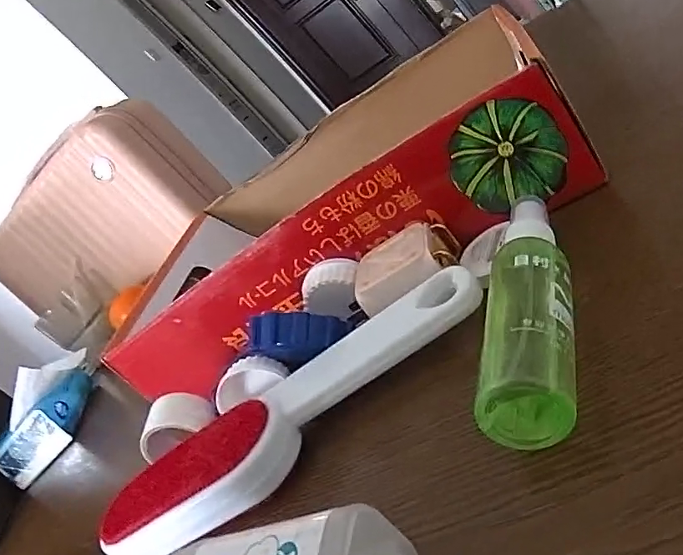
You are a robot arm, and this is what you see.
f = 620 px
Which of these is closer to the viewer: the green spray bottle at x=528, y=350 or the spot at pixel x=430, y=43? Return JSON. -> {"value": "green spray bottle at x=528, y=350"}
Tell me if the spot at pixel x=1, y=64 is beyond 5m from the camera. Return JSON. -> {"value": false}
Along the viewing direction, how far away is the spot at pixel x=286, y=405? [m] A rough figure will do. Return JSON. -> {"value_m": 0.28}
